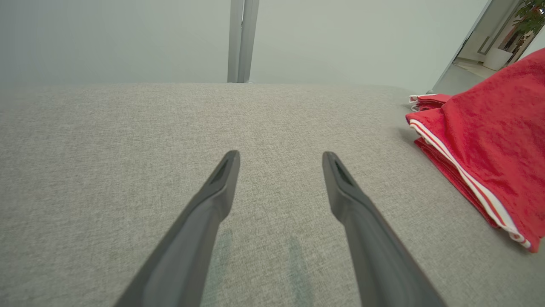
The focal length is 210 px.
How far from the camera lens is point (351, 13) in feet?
2.151

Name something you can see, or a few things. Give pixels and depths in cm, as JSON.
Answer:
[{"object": "garment", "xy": [489, 144], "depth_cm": 23.1}]

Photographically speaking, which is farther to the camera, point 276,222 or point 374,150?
point 374,150

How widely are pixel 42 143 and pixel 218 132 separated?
0.147 m

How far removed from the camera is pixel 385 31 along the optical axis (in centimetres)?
75.0

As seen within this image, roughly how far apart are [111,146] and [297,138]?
178 millimetres

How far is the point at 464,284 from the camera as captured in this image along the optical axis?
0.477ft

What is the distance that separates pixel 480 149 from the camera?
0.770 ft

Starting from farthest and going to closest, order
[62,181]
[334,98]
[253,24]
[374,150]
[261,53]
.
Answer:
[261,53], [253,24], [334,98], [374,150], [62,181]

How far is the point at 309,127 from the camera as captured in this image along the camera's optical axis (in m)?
0.258

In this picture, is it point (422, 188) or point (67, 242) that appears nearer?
point (67, 242)

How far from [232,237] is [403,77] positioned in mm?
1096

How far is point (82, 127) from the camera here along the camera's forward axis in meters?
0.188

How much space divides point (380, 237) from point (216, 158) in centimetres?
15.1

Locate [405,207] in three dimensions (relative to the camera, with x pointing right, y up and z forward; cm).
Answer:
(12.3, -5.5, 18.7)

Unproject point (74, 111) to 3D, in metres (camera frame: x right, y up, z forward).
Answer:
(-0.203, 0.037, 0.205)

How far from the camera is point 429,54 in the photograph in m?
0.911

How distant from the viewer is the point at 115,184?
14.8cm
